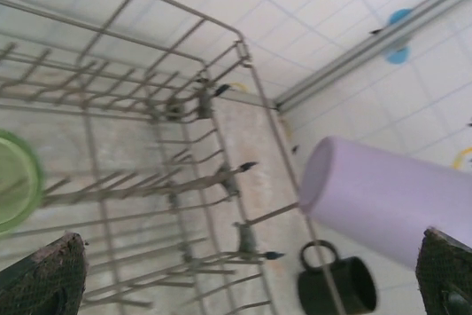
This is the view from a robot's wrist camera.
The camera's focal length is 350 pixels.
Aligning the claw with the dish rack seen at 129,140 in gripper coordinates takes 6 inches left and 6 inches down.
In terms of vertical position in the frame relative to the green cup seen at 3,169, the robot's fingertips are further down.
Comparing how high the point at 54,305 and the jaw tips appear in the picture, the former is lower.
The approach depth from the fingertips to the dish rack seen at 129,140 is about 12 inches.
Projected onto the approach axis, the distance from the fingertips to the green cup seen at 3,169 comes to 4 inches.
